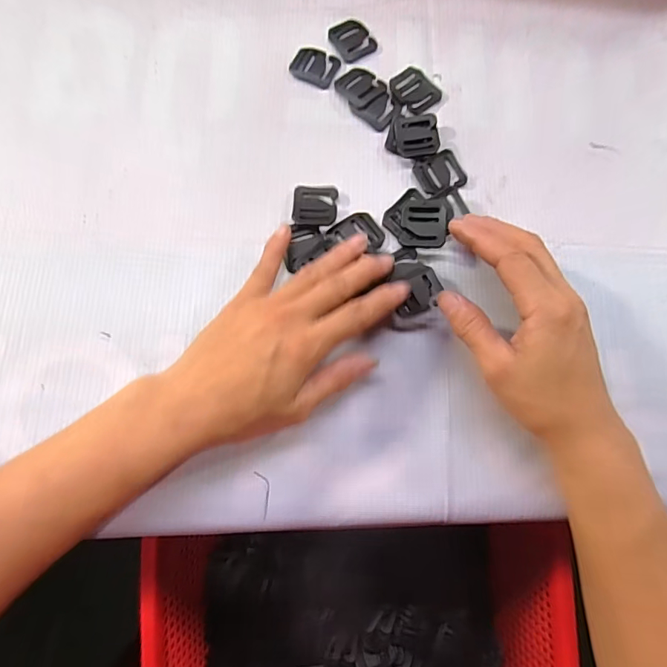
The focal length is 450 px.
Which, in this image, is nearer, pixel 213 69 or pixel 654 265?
pixel 654 265

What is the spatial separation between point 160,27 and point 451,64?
23.4 cm

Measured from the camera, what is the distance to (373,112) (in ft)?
1.095

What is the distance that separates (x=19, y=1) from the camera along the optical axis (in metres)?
0.362

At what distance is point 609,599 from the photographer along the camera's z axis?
9.42 inches

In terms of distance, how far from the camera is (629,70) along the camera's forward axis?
353 mm

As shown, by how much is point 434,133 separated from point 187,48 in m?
0.206

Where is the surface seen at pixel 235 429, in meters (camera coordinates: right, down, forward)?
(-0.052, 0.051, 0.238)

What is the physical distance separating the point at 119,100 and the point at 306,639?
0.460 metres

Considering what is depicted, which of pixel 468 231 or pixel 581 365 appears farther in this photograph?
pixel 468 231

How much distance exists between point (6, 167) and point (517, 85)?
0.388m

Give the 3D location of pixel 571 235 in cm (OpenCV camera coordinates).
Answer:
(16.9, -6.9, 31.5)

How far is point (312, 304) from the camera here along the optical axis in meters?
0.256

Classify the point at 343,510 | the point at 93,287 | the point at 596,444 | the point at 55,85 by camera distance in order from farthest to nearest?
the point at 55,85 → the point at 93,287 → the point at 343,510 → the point at 596,444

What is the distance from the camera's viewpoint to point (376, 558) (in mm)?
393

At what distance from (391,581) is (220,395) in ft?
0.874

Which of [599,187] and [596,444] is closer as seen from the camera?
[596,444]

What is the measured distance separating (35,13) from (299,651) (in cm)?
56.8

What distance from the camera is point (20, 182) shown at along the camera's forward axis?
1.046 feet

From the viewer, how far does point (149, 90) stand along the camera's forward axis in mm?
342

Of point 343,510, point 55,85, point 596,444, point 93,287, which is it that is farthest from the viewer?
point 55,85

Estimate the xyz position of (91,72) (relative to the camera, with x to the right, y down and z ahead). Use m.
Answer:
(-0.188, -0.203, 0.346)

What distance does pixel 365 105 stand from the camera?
33.3 cm
